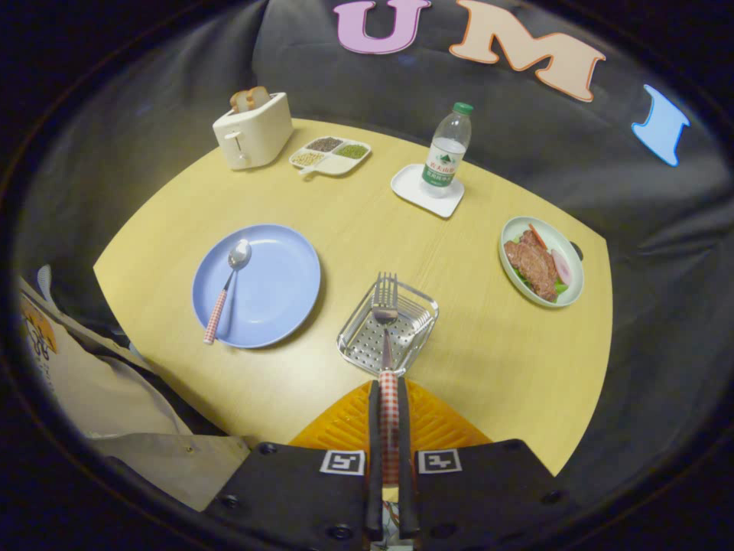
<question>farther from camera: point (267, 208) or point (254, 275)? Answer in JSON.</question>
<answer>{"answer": "point (267, 208)"}</answer>
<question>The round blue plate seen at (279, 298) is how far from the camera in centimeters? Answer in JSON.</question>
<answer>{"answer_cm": 35}</answer>
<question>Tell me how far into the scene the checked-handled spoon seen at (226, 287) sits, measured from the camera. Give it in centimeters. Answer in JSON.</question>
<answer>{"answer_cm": 34}</answer>
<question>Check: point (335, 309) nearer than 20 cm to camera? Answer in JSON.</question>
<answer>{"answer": false}</answer>
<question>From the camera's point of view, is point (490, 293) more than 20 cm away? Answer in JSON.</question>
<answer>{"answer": true}</answer>
